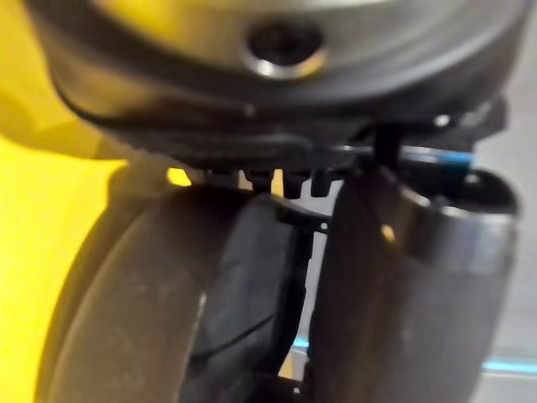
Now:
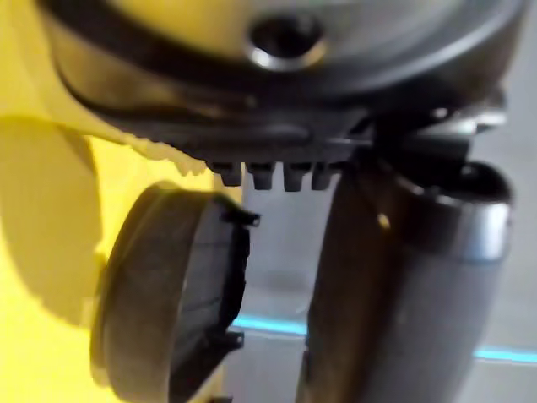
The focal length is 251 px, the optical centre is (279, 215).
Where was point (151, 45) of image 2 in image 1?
on the gripper
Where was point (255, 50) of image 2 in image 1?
moved
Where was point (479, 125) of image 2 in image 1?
moved
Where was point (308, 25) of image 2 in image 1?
moved
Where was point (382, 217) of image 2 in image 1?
on the gripper
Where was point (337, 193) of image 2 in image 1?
on the gripper
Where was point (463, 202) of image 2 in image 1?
on the gripper
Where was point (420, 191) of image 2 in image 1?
on the gripper
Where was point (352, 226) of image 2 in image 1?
on the gripper
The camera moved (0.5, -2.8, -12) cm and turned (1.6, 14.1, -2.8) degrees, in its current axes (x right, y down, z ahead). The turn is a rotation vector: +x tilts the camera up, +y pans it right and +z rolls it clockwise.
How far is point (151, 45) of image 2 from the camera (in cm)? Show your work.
Match in image 1: it moves with the camera, so can't triangulate
Estimated depth ≈ 4.2 cm
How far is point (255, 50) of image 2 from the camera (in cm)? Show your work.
Match in image 1: it moved, so can't triangulate
Estimated depth ≈ 4.2 cm
